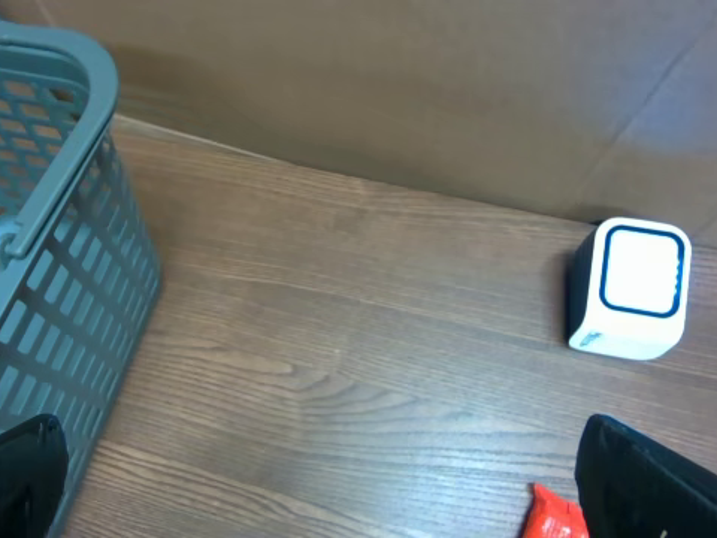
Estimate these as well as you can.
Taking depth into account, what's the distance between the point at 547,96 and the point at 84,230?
About 422 millimeters, straight-line.
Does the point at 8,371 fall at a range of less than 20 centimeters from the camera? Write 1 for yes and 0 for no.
0
